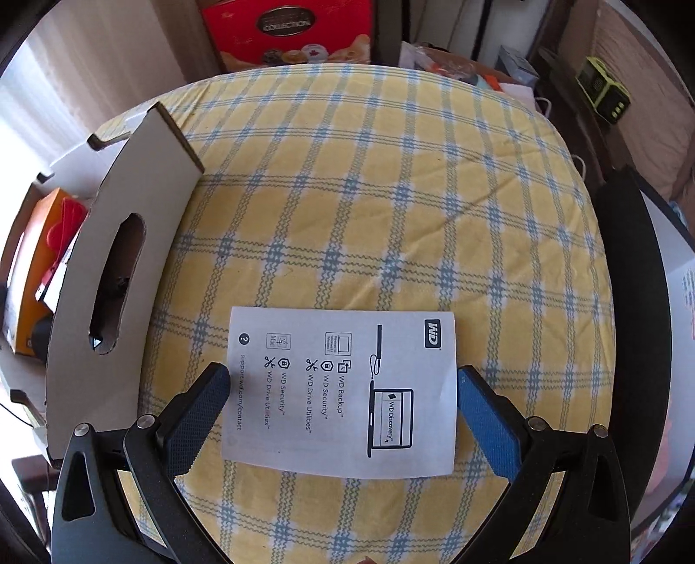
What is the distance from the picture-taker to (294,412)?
0.11 meters

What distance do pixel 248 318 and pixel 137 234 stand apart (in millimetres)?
77

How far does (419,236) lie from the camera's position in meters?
0.13

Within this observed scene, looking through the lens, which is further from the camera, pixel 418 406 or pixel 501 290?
pixel 501 290

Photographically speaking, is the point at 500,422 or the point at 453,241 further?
the point at 453,241

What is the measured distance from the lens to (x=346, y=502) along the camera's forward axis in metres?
0.10

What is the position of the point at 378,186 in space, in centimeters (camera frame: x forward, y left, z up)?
(14.6, -2.2, 5.9)

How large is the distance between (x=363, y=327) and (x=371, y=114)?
0.15 meters

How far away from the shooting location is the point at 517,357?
0.11 meters

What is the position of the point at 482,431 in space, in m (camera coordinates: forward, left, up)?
(0.078, -0.052, -0.053)

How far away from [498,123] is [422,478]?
0.832 feet

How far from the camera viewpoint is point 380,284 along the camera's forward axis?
127mm

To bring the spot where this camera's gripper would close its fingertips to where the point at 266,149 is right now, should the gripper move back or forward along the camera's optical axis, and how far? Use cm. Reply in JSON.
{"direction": "forward", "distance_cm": 2.9}

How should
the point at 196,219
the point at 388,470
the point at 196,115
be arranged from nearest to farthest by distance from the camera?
the point at 388,470
the point at 196,219
the point at 196,115

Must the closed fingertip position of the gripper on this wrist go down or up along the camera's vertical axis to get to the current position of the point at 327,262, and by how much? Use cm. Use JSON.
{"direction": "up", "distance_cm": 4.9}

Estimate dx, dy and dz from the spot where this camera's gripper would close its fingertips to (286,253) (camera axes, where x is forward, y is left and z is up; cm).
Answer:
(0.5, 2.9, 5.4)

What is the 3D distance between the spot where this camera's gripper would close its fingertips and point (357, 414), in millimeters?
31

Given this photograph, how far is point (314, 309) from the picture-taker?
120 millimetres

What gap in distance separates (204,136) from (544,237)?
0.847ft

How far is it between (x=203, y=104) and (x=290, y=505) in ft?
1.02

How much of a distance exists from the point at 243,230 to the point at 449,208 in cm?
11.6

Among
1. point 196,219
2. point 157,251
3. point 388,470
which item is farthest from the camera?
point 196,219

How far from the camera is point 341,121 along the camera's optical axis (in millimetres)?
164

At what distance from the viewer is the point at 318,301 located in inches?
4.95

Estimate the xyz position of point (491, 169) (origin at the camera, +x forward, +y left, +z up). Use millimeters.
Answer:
(148, -102, 81)

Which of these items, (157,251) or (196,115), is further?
(196,115)

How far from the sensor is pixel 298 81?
183 mm
